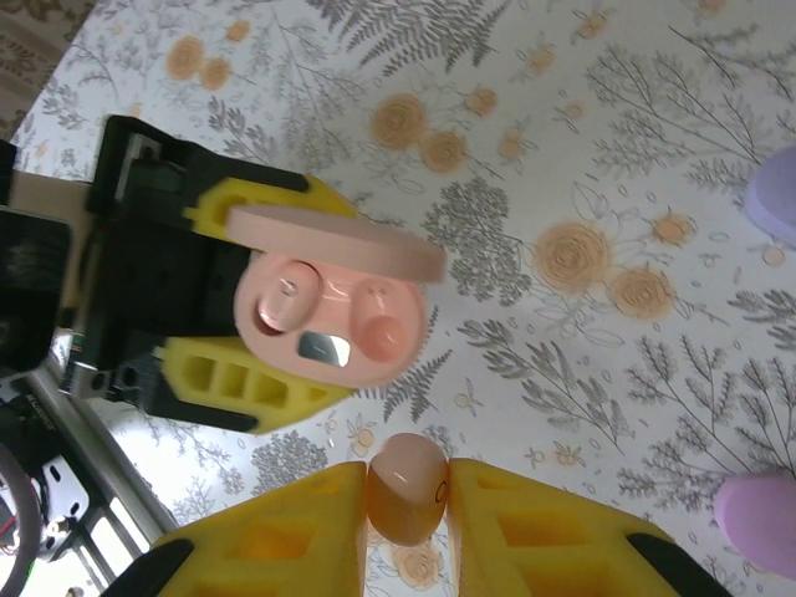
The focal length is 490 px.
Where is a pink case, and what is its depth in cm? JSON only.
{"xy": [332, 276], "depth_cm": 14.4}
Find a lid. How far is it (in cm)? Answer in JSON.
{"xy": [352, 243], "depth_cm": 11.2}
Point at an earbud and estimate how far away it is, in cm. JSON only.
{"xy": [289, 299], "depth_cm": 14.2}
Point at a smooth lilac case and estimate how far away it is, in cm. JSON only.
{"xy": [755, 504], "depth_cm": 21.1}
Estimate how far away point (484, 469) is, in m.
0.084
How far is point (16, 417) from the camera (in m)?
0.393
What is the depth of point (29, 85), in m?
0.530
